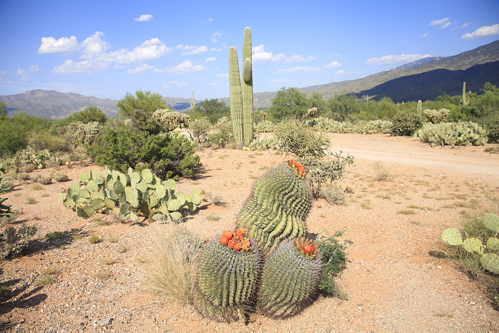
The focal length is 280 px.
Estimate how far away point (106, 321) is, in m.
3.051
